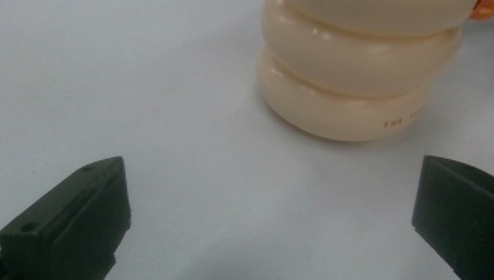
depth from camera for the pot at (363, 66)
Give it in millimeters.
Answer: I'd say 145 mm.
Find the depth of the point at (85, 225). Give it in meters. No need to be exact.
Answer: The point at (85, 225) sits about 0.07 m away.
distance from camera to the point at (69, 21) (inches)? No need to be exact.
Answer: Estimated at 10 in.
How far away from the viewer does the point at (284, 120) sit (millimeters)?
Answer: I'd estimate 198 mm.
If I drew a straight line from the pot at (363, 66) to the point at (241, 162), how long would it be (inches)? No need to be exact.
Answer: Looks like 3 in.
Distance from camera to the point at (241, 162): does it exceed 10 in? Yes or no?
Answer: No.
